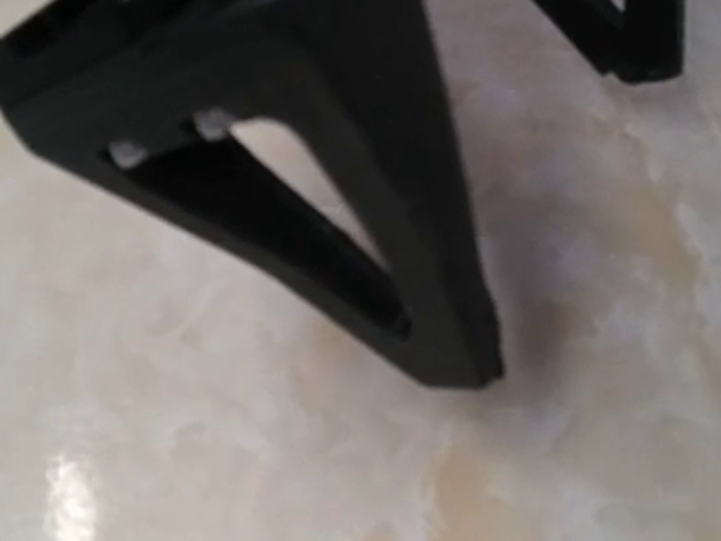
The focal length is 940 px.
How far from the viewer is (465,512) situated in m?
0.17

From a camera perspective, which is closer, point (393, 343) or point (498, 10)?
point (393, 343)

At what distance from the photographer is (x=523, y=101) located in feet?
0.78

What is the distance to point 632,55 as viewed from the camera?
0.653 ft

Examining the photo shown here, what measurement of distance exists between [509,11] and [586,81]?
3.6 cm

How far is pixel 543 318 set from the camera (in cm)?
19.5

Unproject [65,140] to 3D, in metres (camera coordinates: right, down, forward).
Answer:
(-0.041, -0.018, 0.126)

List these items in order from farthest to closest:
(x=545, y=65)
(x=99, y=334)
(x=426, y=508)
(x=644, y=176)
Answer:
(x=545, y=65)
(x=644, y=176)
(x=99, y=334)
(x=426, y=508)

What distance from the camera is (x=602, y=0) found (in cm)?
20.0

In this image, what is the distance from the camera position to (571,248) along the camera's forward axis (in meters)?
0.21

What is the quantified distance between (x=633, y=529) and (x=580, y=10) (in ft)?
0.36

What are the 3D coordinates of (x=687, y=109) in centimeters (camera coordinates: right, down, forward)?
(8.4, -4.1, 23.3)

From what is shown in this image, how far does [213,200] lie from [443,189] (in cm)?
3.7

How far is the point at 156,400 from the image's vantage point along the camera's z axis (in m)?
0.19

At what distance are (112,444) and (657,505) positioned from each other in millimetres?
105

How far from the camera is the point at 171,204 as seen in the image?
0.441ft

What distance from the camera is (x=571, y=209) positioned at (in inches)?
8.41

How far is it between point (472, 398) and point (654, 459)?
0.121 feet

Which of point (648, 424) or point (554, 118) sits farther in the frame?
point (554, 118)

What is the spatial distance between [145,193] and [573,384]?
9.6 cm

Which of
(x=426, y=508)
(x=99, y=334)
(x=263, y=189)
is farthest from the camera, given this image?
(x=99, y=334)

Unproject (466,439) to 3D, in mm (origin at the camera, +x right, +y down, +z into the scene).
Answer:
(21, 32, 178)
